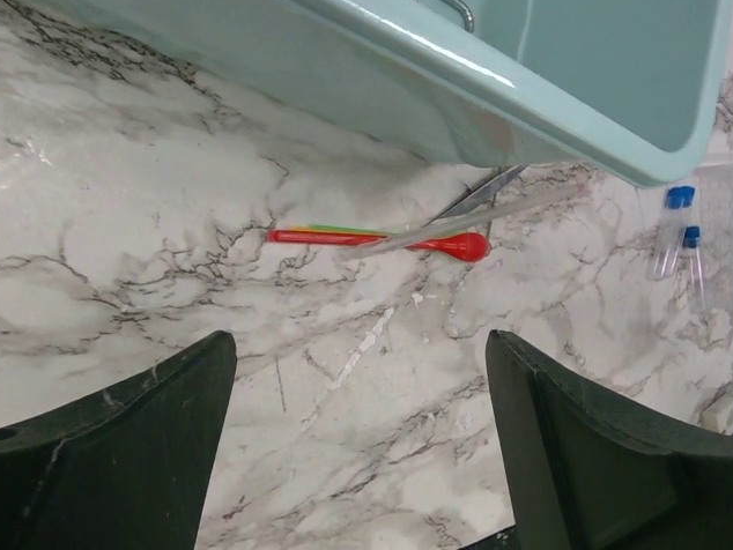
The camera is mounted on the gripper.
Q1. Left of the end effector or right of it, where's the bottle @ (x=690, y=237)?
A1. Right

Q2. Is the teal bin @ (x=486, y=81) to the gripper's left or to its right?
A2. Right

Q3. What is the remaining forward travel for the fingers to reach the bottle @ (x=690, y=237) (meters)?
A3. Around 0.23 m

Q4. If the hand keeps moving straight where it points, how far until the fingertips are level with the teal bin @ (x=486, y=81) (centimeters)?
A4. Around 5 cm

